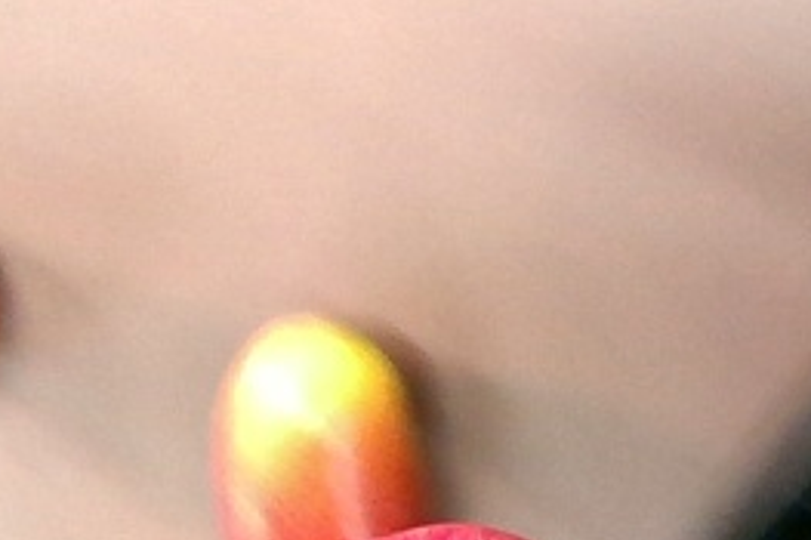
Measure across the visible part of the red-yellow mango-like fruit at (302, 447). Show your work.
Real size ≈ 6.7 cm
Edge pixels: (214, 472), (416, 417)
Apparent size = sqrt((416 - 214)^2 + (472 - 417)^2) = 209 px
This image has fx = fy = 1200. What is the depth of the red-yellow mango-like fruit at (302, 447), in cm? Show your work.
Depth = focal length * real size / apparent size = 1200 * 6.7 / 209 = 38.5 cm
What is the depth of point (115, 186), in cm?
40.3
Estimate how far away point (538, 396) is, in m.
0.371
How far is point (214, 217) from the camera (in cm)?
39.3
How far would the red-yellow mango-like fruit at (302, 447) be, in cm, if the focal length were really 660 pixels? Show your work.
Depth = focal length * real size / apparent size = 660 * 6.7 / 209 = 21.2 cm
